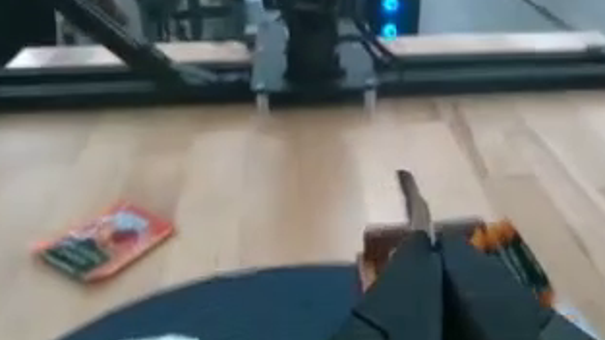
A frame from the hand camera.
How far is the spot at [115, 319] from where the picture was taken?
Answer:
381 mm
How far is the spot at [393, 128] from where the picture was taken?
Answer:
586 mm
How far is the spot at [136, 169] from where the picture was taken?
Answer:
537 mm
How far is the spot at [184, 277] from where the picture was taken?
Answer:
415 mm
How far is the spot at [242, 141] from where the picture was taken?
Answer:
575 mm
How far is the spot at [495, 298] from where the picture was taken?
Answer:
78 mm
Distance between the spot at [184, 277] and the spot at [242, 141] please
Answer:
186 mm
